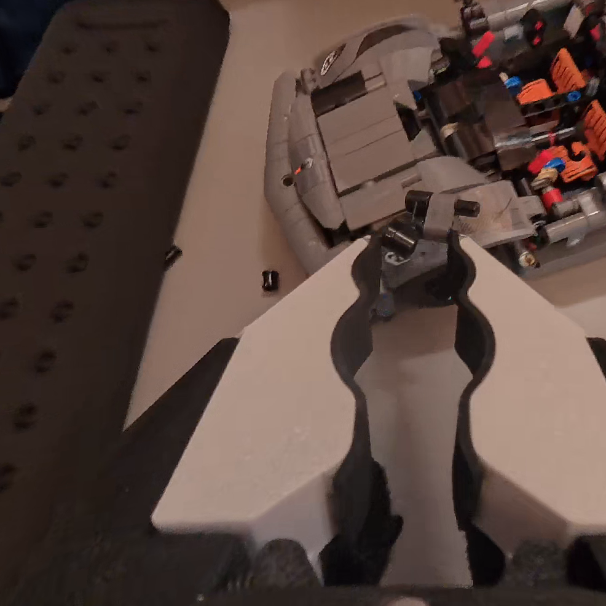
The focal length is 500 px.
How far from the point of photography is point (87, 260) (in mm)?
239

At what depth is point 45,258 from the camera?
0.800 ft

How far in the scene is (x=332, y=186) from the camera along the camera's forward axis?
0.637ft

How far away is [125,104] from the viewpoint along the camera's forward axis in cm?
27.1

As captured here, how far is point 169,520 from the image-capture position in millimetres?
69

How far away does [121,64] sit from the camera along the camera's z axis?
28.2cm

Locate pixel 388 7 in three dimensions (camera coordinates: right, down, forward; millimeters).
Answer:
(54, -178, 286)

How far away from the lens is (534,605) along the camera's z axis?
1.89 inches

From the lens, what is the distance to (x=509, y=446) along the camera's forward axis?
68 mm

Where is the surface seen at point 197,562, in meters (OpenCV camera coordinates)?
(-0.011, 0.030, 0.064)

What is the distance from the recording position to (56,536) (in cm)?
7.1
